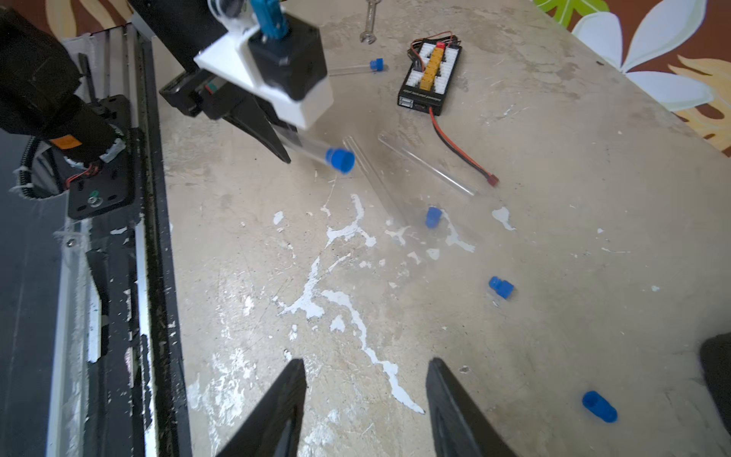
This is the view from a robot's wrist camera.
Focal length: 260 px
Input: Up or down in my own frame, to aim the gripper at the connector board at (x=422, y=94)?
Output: up
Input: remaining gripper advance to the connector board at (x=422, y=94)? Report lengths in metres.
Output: about 0.354 metres
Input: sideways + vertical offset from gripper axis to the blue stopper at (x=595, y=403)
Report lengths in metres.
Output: right: 0.200 metres, down: 0.139 metres
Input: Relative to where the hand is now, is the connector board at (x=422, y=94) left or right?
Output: right
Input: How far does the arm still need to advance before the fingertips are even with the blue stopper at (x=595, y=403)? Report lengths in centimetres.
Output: about 7.4 centimetres
